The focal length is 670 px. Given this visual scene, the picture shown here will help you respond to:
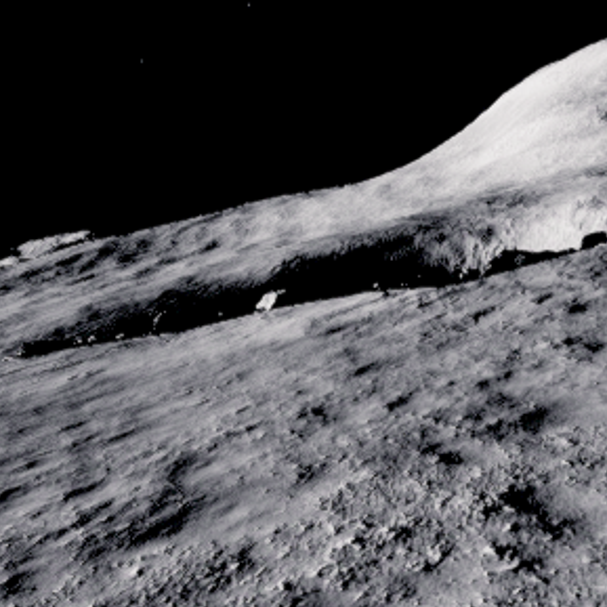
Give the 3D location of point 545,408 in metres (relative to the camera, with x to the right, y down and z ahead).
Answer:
(2.67, 1.23, 7.64)

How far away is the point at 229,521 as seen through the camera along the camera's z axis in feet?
18.8

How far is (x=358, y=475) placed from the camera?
643 cm

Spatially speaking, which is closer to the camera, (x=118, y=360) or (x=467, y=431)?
(x=467, y=431)

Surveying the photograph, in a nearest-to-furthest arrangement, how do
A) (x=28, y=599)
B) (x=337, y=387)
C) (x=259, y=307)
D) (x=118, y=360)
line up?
(x=28, y=599)
(x=337, y=387)
(x=118, y=360)
(x=259, y=307)

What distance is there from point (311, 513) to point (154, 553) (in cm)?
139

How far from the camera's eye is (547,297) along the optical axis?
1431 centimetres

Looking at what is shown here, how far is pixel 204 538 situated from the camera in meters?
5.44

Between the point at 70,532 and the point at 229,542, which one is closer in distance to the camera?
the point at 229,542

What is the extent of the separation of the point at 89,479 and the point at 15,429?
181 inches

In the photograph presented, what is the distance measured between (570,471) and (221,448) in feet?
13.3

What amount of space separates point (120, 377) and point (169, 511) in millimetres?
9695

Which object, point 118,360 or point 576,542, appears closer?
point 576,542

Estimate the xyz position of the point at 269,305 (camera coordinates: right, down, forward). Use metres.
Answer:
(-1.27, 0.25, 24.41)

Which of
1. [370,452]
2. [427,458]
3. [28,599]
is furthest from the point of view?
[370,452]

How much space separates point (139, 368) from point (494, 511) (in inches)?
487

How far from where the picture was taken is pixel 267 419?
9.09 m

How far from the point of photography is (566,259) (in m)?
18.9

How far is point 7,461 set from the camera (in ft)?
30.4

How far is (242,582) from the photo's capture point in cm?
450

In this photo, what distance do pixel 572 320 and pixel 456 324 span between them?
2.30 meters

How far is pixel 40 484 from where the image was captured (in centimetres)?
786

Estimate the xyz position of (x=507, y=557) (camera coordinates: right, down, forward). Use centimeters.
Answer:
(133, 168, 430)
